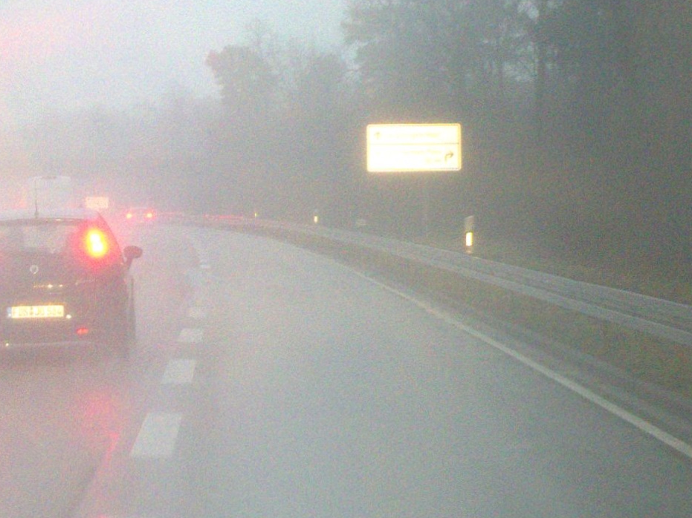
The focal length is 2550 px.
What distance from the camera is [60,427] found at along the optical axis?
22282 millimetres

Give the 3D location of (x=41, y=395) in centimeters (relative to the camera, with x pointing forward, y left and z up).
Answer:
(2227, 267, -119)

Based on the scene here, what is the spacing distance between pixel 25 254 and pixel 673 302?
2283 cm

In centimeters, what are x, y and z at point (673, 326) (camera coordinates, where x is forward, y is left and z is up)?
(4334, -552, -114)

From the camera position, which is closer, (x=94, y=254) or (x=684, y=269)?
(x=94, y=254)

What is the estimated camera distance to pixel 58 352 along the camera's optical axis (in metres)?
22.3

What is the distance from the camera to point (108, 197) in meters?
22.3

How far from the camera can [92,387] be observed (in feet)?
73.2

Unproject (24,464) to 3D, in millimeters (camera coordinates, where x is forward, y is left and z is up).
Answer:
(22243, 2821, -1791)

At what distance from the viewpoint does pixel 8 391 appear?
22172 mm

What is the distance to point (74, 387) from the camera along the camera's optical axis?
2228cm

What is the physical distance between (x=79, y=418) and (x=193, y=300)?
1.44 metres

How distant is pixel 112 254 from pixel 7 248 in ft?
3.05

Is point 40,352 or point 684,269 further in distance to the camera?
point 684,269

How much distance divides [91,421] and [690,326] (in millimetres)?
22534

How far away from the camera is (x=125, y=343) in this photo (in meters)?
22.3

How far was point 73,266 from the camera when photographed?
879 inches

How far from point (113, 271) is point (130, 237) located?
0.34 m

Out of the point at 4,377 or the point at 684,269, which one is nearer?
the point at 4,377

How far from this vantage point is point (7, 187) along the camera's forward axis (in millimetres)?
22191

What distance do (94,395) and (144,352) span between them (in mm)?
581
